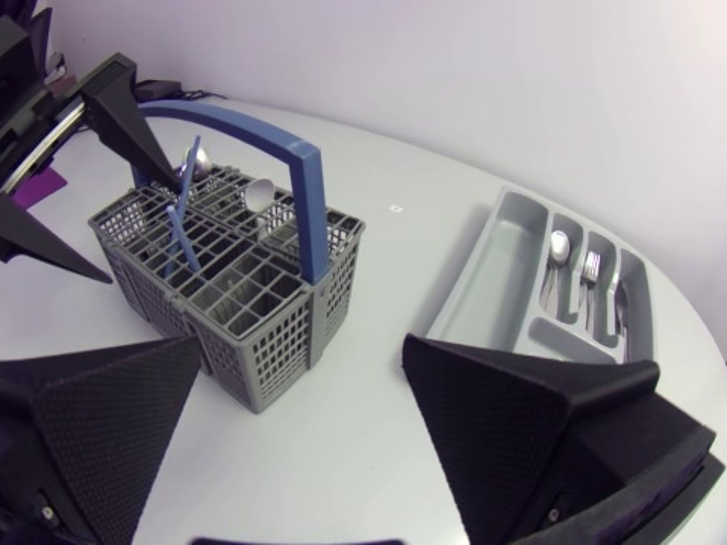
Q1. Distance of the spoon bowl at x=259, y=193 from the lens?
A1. 272 mm

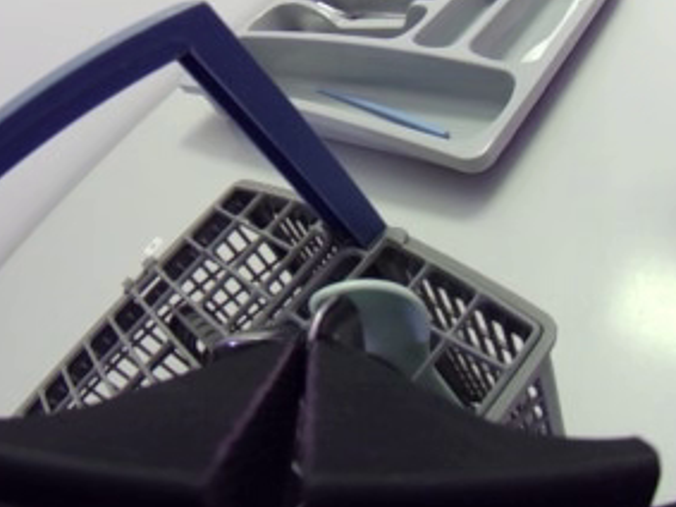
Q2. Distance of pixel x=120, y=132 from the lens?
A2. 667 mm

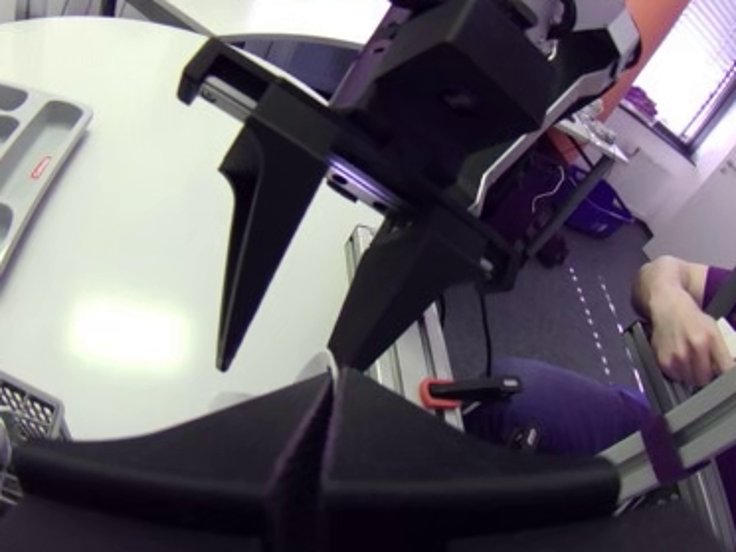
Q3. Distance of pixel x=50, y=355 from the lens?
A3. 307 mm

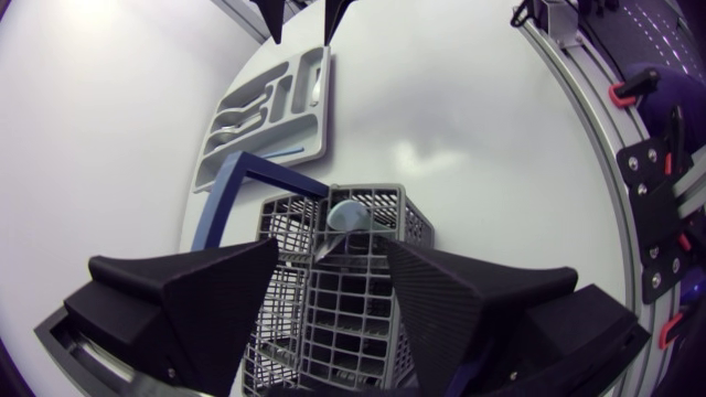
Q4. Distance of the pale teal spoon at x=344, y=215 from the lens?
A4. 168 mm

